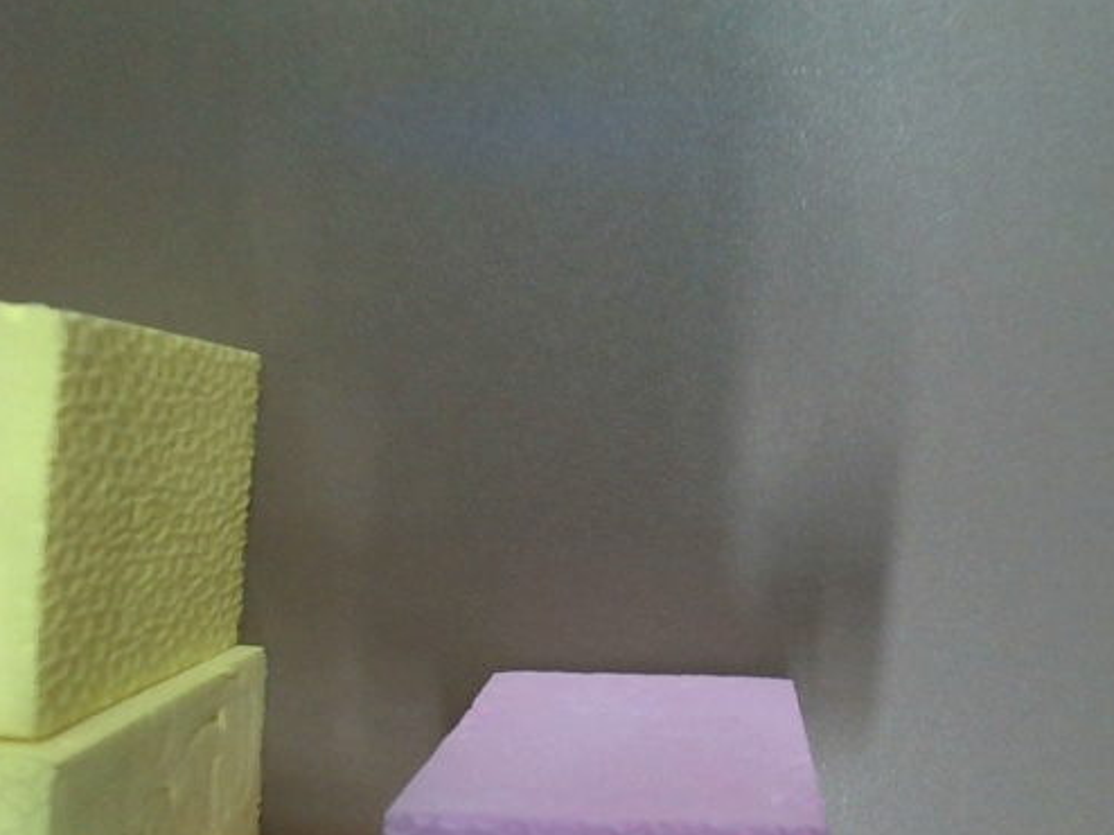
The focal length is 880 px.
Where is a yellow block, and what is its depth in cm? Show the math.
Position in the image: (107, 434)
Edges: (109, 321), (109, 702)
Span in the image = 702 − 321 = 381 px
Real span ≈ 5.7 cm
Distance = focal length × real span / span in the image = 880 × 5.7 / 381 = 13.2 cm
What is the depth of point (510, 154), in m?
0.172
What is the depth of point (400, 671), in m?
0.181
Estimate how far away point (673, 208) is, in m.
0.173
